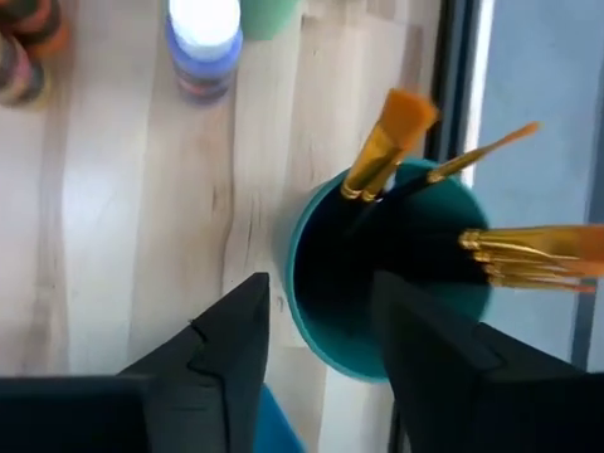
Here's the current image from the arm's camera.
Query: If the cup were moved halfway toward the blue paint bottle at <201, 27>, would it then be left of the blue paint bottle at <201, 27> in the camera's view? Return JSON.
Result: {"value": "no"}
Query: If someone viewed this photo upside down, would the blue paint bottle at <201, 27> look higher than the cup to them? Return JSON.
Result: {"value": "no"}
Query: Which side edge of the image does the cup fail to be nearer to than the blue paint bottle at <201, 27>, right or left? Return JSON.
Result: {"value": "left"}
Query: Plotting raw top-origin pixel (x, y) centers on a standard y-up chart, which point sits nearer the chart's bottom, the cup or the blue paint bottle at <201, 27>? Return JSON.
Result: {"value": "the blue paint bottle"}
